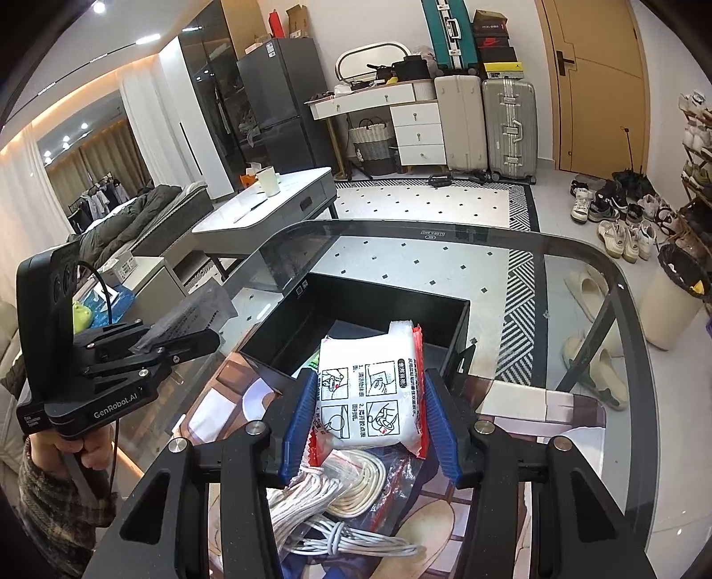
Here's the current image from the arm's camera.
measured depth of the point at (407, 153)	5.7 feet
closer to camera (the point at (301, 165) vs the point at (530, 193))	The point at (530, 193)
greater camera distance (the point at (565, 423), the point at (410, 98))	The point at (410, 98)
depth of the point at (169, 250)	4.6 feet
